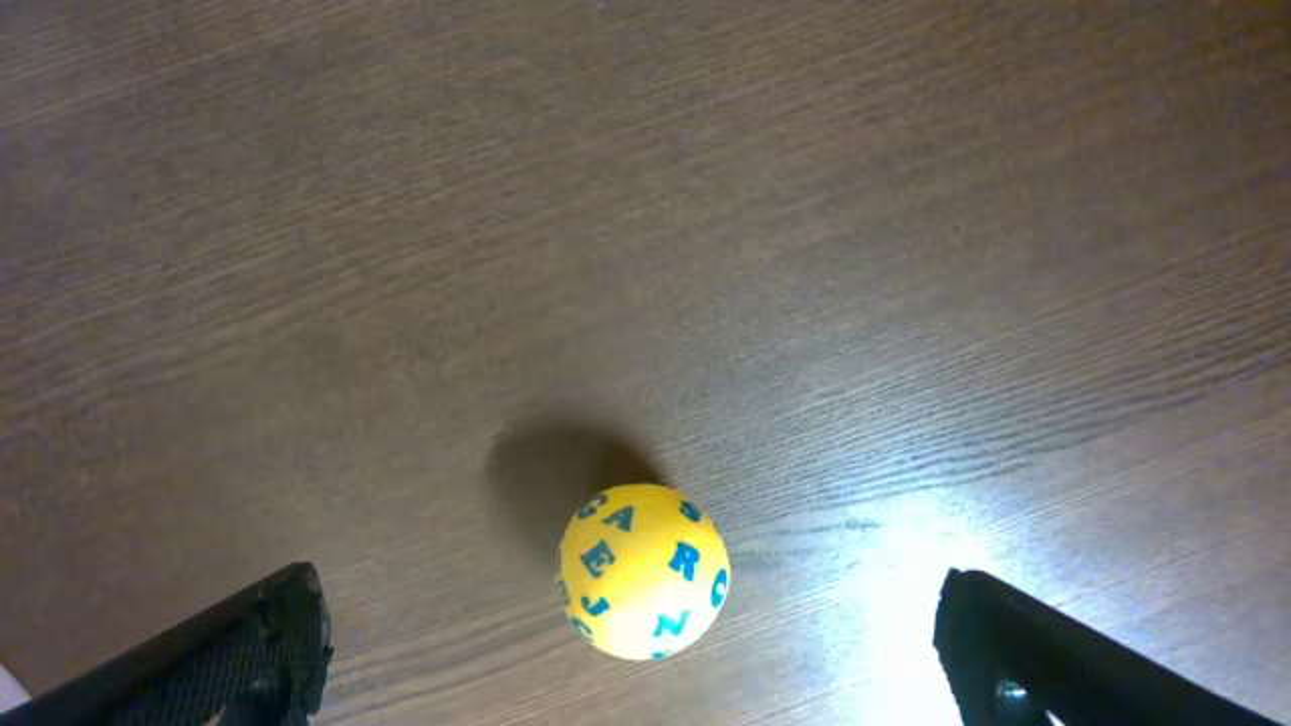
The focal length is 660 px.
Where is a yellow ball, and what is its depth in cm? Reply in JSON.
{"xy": [642, 583], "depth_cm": 22.5}
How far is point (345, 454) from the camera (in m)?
0.271
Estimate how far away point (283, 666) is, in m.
0.083
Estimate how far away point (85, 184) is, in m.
0.245
